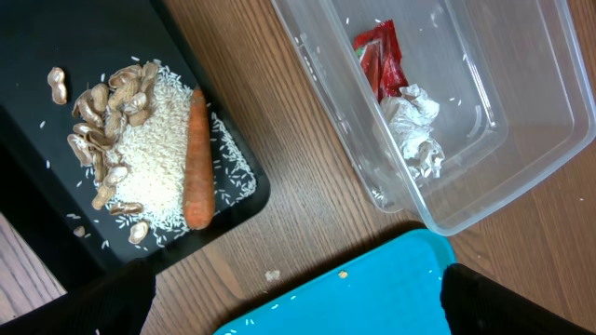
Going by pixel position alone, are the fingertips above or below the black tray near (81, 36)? Below.
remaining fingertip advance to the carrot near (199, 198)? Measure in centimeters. About 15.4 centimeters.
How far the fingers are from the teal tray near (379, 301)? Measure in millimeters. About 301 millimeters.
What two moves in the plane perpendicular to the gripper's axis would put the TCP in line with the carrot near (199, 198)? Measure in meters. Left by 0.087 meters / down by 0.067 meters.
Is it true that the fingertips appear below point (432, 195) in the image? Yes.
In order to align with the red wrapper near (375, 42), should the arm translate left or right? Right.
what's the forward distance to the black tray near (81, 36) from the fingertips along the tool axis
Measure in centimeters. About 20.6 centimeters.
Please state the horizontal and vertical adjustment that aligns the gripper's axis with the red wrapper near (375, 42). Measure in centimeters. Right by 7.3 centimeters / up by 5.4 centimeters.
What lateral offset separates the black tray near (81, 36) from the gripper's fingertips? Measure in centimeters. Left by 18.5 centimeters.
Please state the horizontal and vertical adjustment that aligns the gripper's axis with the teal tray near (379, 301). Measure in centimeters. Right by 9.4 centimeters / down by 22.4 centimeters.
